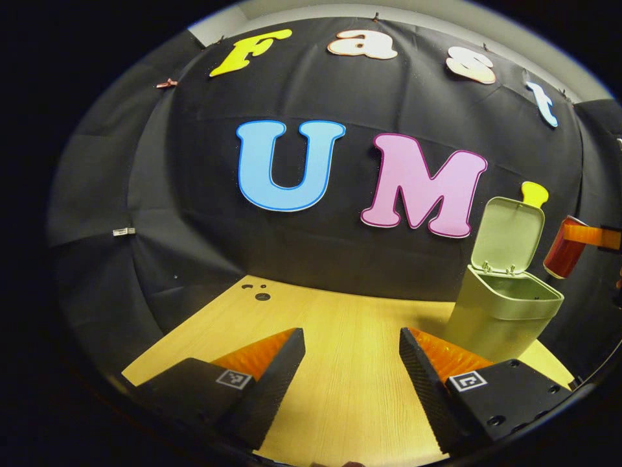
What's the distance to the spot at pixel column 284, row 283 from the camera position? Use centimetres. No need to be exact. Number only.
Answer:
78
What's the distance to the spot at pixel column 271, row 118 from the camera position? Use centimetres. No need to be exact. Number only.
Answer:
54
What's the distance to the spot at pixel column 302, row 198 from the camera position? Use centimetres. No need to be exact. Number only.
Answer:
58
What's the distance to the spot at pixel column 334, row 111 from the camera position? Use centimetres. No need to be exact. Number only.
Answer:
49
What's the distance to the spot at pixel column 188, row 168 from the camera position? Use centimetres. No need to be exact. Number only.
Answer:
65
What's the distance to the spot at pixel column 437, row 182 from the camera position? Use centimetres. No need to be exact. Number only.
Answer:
48
